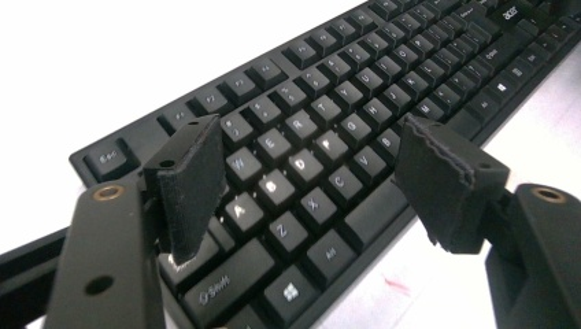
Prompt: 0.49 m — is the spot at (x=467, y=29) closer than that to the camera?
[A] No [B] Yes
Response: [B] Yes

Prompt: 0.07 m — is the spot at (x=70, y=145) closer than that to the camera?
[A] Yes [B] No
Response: [B] No

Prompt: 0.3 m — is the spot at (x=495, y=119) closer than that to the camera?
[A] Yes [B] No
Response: [A] Yes

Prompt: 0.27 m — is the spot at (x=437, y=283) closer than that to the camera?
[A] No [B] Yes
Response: [B] Yes

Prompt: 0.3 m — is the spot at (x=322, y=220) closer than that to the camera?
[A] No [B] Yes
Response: [B] Yes

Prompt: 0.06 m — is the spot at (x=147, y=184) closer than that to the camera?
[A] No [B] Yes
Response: [A] No

